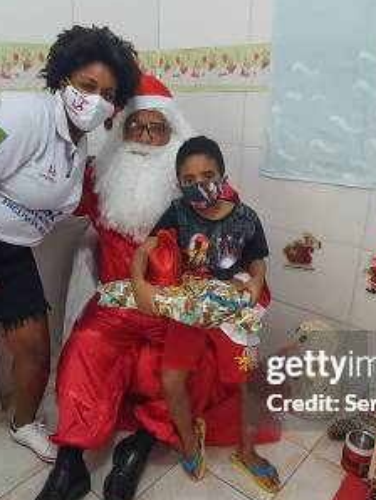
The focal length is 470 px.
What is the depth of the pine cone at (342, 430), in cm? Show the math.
Edge pixels: (329, 438), (355, 417)
Real size ≈ 10.8 cm
Size in pixels = sqrt((355 - 329)^2 + (438 - 417)^2) = 33 px
Depth = focal length * real size / size in pixels = 470 * 10.8 / 33 = 153.8 cm
